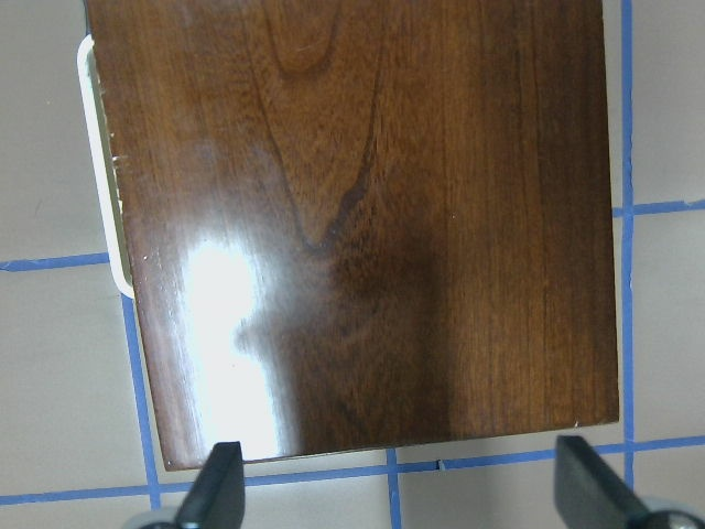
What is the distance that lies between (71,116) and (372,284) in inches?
14.23

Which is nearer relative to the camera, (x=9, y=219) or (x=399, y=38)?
(x=399, y=38)

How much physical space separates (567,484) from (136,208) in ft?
0.753

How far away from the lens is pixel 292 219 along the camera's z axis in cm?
26.6

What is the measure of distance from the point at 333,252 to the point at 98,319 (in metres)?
0.341

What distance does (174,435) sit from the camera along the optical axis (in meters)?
0.283

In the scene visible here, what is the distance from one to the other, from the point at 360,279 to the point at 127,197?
0.415 ft

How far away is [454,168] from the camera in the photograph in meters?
0.264

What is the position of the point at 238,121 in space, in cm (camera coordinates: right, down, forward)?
(-6.2, -7.1, 25.8)

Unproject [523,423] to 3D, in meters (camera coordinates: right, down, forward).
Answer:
(0.090, 0.089, 0.286)

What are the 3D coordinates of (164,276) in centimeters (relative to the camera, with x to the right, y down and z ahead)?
(-10.3, 0.6, 26.9)

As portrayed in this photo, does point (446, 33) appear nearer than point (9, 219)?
Yes

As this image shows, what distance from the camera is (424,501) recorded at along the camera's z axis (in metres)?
0.544

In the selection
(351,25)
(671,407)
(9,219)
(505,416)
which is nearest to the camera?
(351,25)

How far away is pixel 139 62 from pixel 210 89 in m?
0.037

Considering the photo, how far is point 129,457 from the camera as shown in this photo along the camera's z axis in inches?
20.88

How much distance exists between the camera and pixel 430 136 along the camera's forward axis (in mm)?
261

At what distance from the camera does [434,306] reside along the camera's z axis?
275 mm

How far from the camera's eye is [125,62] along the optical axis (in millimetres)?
252

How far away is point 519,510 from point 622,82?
442mm

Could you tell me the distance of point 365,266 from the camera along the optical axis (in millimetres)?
271

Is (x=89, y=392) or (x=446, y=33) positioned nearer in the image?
(x=446, y=33)

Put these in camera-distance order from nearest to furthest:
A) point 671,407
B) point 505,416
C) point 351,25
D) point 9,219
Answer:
point 351,25, point 505,416, point 9,219, point 671,407
